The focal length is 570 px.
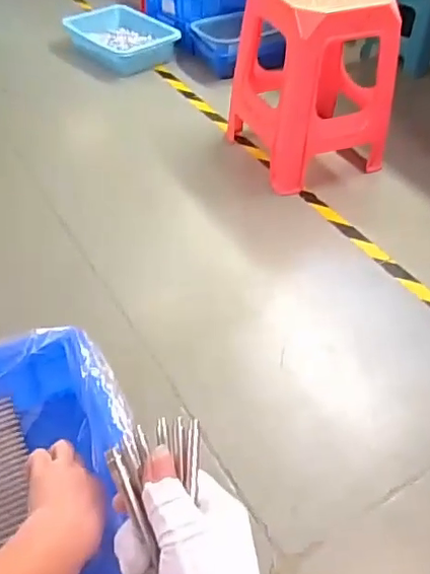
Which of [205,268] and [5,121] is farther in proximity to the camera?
[5,121]

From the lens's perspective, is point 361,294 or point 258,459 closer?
point 258,459

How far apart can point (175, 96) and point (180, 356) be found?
1.030 m

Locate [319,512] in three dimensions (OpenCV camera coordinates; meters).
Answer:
(0.174, 0.375, 0.937)

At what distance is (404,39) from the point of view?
190.4 centimetres

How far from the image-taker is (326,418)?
1045mm

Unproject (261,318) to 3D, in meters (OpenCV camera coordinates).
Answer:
(0.100, 0.069, 1.229)

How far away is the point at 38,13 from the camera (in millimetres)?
2289

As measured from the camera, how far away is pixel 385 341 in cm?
117.0

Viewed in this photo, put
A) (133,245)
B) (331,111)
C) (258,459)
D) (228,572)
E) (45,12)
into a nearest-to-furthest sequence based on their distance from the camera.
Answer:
(228,572) < (258,459) < (133,245) < (331,111) < (45,12)

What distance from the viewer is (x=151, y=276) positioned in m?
1.291

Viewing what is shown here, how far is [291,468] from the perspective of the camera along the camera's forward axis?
0.998 m

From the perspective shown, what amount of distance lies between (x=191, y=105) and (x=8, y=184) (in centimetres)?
79.6

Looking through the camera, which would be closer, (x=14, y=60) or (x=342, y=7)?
(x=342, y=7)

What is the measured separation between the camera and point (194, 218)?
146.9 cm

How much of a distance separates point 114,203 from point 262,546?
93.4 centimetres

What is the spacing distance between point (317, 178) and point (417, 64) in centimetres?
67.9

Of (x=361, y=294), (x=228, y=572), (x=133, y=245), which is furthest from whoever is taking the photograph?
(x=133, y=245)

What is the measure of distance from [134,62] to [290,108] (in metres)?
0.737

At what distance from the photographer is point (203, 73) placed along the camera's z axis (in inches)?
76.25

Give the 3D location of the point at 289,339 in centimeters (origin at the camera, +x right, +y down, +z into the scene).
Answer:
(15.6, 10.9, 118.5)

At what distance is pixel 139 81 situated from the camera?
6.272 ft

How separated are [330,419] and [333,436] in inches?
1.37
